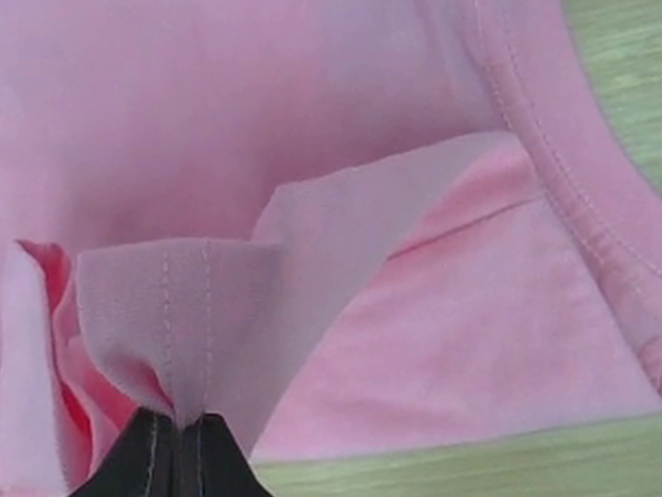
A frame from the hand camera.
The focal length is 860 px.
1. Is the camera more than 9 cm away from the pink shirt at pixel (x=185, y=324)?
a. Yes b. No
a.
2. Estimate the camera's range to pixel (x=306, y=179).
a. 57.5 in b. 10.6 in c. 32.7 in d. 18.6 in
b.
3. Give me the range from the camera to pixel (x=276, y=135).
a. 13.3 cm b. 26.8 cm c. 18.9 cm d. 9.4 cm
b.
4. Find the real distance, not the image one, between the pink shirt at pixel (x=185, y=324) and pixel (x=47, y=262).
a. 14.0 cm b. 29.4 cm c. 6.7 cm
a.
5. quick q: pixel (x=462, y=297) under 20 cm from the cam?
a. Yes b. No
b.
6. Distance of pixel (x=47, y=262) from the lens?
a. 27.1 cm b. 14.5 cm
a.
